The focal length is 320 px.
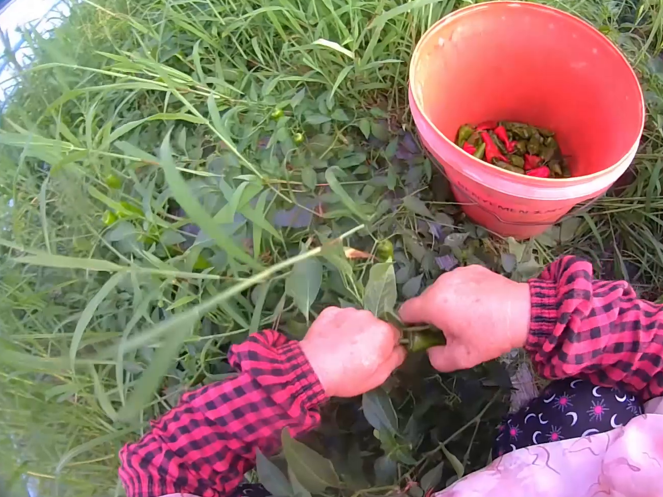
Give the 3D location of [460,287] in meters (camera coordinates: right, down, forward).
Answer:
(0.100, 0.030, 0.230)

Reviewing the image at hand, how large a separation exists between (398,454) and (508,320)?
15.3 centimetres

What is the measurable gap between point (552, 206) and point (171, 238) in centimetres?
56.1

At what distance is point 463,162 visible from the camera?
0.991 feet

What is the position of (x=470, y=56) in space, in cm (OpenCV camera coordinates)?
(21.1, -32.4, 41.2)

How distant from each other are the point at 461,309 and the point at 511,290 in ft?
0.14

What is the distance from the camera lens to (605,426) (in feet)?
0.45

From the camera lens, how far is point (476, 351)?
21.2 cm

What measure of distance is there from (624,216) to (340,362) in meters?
0.60

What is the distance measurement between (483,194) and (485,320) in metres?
0.24

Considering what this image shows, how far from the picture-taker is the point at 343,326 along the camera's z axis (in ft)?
0.89

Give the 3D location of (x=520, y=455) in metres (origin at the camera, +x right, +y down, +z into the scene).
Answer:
(0.143, 0.169, 0.178)

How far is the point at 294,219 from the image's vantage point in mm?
630

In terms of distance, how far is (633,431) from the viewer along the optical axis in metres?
0.10

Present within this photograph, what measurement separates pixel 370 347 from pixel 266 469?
5.26 inches

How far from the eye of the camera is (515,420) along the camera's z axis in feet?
0.72

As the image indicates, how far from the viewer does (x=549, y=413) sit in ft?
0.61

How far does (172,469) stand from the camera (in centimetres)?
18.6
